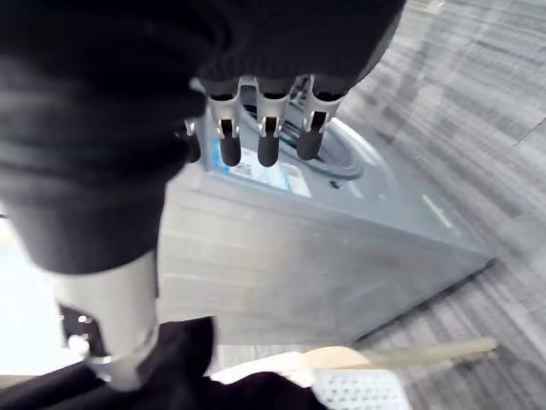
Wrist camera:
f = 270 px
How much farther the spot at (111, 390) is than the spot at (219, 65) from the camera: 104 millimeters.
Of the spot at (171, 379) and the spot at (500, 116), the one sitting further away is the spot at (500, 116).
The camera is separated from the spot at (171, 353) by 203 millimeters.
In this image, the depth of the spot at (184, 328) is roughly 223 millimeters.
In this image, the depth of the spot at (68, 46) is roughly 62 millimeters.
